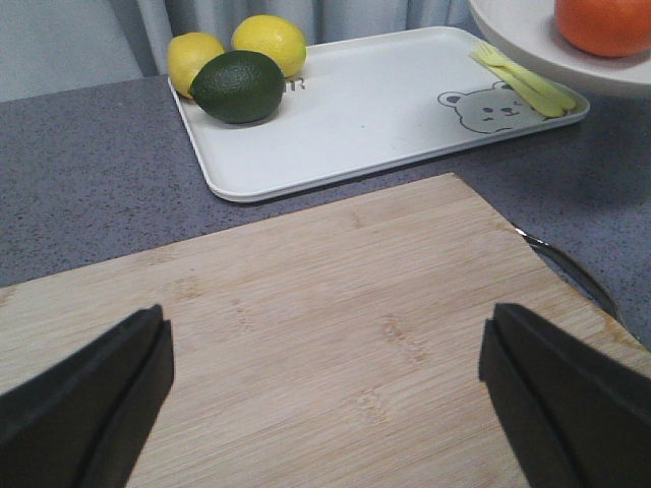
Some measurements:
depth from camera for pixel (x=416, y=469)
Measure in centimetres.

22 centimetres

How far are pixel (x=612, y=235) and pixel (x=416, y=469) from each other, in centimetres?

24 centimetres

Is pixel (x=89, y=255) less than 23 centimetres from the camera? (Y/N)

N

